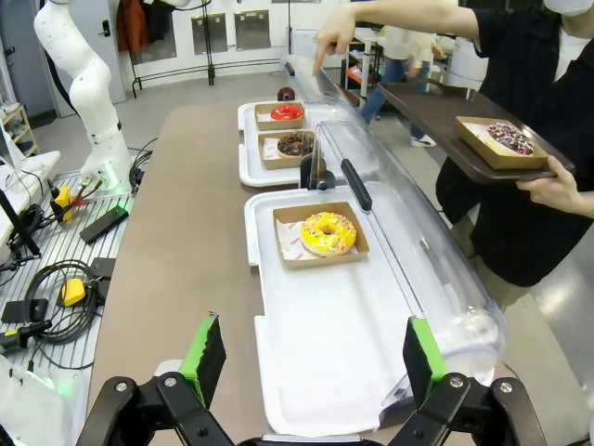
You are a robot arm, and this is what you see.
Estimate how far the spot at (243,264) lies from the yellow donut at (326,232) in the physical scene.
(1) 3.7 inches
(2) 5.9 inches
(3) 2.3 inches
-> 2
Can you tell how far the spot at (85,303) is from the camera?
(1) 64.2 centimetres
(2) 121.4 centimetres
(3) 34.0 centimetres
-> 1
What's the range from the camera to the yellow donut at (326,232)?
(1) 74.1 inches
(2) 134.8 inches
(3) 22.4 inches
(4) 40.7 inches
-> 3
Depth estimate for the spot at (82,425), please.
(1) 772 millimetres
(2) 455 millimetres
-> 2
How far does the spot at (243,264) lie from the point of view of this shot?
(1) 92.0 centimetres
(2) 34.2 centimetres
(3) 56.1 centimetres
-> 3
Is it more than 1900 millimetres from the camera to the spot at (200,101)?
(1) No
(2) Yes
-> 2
